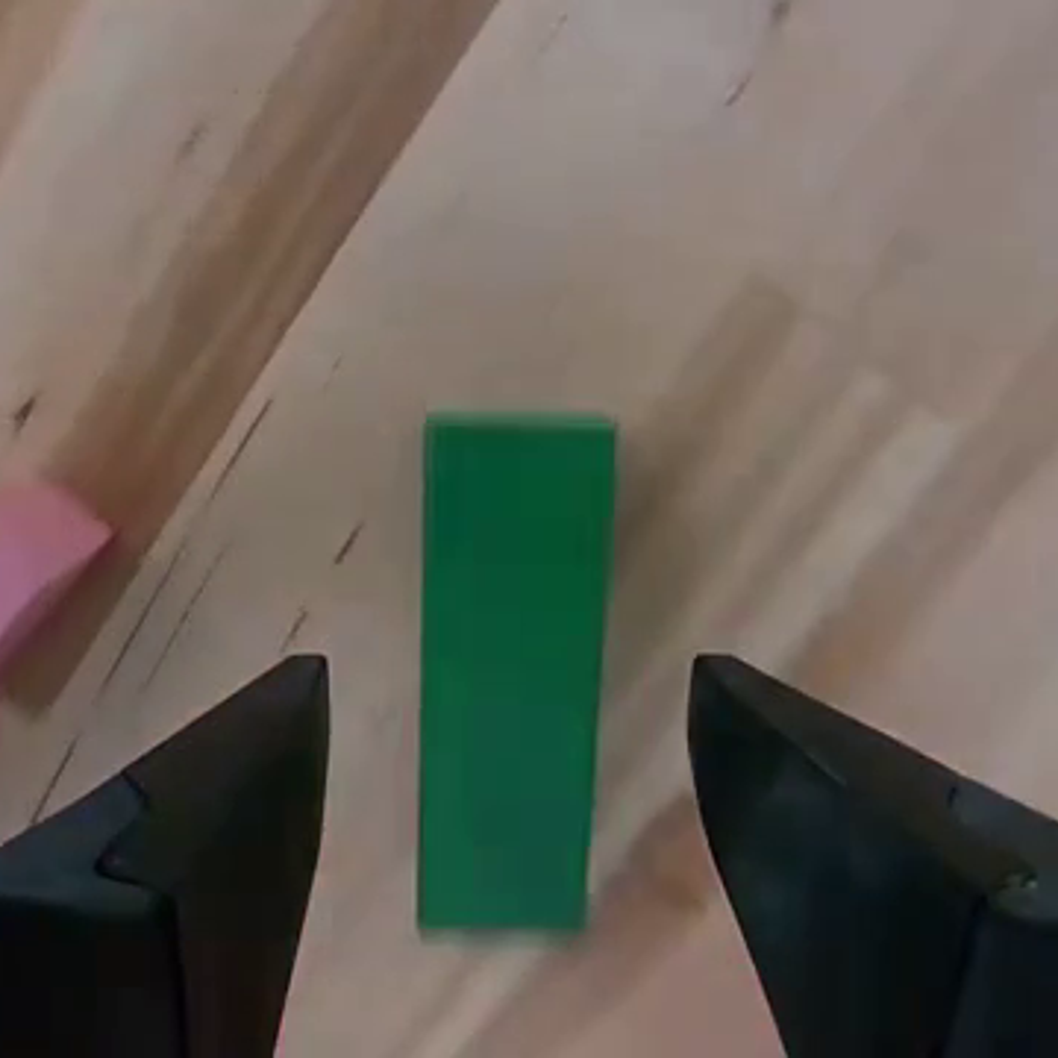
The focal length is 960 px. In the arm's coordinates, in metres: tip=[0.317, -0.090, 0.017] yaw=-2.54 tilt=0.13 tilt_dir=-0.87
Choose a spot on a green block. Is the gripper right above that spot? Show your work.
Green block: pixel (515, 674)
Going straight down, the gripper lands at: (508, 639)
Error right in the picture ≈ 0.001 m
Error up in the picture ≈ -0.006 m
Picture right, in the arm's axes = (cos(yaw), sin(yaw)) = (cos(-2.54), sin(-2.54)) = (-0.824, -0.566)
Picture up, in the arm's axes = (-sin(yaw), cos(yaw)) = (0.566, -0.824)
Move = error right · picture right + error up · picture up = 0.001 · (-0.824, -0.566) + (-0.006) · (0.566, -0.824) = (-0.004, 0.004) m
Goal = tip + move = (0.317, -0.090) + (-0.004, 0.004) = (0.313, -0.086) m
Distance to move = √((-0.004)² + 0.004²) = 0.006 m
Lined up (within 0.02 m)? 0.006 < 0.02, so yes
